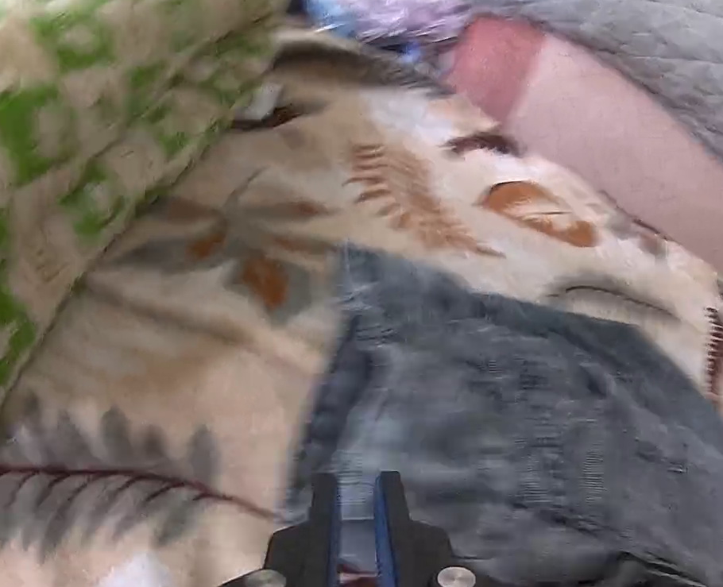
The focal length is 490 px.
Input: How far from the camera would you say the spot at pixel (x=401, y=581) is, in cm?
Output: About 7.1 cm
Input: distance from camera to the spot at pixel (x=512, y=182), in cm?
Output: About 53.5 cm
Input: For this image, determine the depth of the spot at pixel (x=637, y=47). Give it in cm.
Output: About 52.4 cm
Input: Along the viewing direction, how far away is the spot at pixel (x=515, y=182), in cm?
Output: About 53.8 cm
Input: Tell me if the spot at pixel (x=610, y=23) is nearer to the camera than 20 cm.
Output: No
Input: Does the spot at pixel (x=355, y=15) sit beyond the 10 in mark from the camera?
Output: Yes
